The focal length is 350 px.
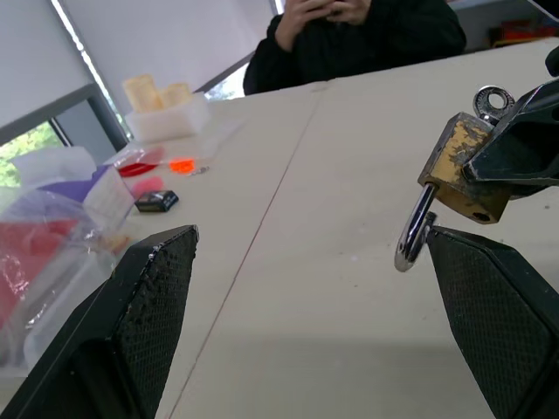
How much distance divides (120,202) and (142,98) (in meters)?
0.288

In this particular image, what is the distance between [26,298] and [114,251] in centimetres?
7.7

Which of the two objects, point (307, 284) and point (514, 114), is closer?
point (514, 114)

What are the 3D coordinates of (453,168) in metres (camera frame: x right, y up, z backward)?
(0.051, 0.012, -0.100)

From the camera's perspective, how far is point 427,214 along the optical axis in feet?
0.344

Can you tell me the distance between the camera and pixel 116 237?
335mm

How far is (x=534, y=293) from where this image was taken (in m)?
0.062

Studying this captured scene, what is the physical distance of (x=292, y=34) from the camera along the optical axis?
826mm

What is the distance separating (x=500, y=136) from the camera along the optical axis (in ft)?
0.316

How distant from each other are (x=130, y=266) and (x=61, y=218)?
309mm

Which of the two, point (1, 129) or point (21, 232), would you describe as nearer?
point (21, 232)

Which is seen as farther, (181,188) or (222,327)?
(181,188)

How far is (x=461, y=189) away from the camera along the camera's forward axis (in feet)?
0.325

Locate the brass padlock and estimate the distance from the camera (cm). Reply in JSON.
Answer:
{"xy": [459, 170], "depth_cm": 10.0}

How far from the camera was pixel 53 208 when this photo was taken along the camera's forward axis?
12.93 inches

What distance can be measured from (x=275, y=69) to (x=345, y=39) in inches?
7.40

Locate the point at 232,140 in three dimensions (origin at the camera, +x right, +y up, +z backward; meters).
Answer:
(-0.075, 0.113, -0.557)

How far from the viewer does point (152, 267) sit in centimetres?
7.0
